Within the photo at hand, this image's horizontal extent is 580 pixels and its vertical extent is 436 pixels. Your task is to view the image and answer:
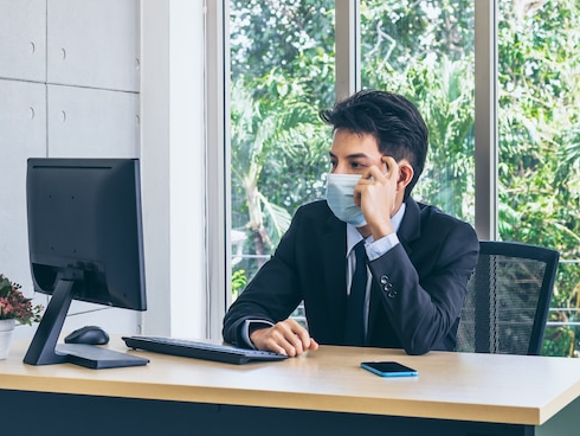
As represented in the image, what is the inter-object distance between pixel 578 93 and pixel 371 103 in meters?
1.26

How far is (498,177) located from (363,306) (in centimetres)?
139

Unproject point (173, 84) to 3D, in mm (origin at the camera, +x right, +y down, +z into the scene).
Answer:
(-436, -498, 3963)

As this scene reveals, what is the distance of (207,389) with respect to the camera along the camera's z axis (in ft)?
6.70

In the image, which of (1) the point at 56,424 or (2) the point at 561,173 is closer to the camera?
(1) the point at 56,424

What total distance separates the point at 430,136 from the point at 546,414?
2124mm

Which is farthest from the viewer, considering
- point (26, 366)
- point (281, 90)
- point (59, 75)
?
point (281, 90)

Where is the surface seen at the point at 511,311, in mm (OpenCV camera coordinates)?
(549, 230, 2650)

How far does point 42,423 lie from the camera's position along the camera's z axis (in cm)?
232

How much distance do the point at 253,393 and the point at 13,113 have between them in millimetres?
1578

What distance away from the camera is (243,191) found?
421 cm

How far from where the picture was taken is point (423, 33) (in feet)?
12.7

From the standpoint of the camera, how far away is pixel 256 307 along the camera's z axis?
2.65 m

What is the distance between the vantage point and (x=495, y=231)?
3.78 m

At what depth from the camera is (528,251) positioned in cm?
266

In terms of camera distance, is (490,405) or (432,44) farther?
(432,44)

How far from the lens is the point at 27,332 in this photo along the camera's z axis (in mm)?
3267

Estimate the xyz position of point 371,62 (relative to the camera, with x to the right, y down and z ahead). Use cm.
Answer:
(30, -58, 397)

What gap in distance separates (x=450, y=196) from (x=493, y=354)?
1.48m

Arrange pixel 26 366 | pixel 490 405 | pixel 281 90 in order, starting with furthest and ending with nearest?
pixel 281 90, pixel 26 366, pixel 490 405

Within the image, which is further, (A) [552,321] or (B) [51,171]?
(A) [552,321]

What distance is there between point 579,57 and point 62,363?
2143 mm

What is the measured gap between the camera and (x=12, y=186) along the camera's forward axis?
3204mm
